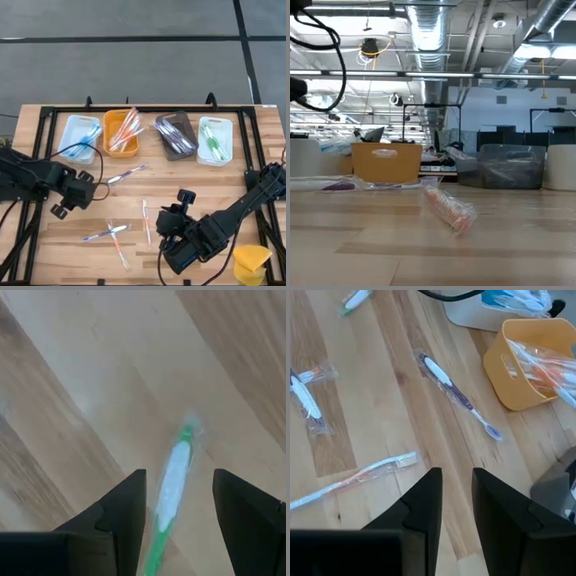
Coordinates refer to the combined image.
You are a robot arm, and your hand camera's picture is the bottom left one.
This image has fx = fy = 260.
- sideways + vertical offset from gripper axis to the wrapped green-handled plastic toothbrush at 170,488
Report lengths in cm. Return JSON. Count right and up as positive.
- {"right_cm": -0.3, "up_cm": -3.5}
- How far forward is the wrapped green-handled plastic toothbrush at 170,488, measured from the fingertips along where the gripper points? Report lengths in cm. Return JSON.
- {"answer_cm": 5.0}
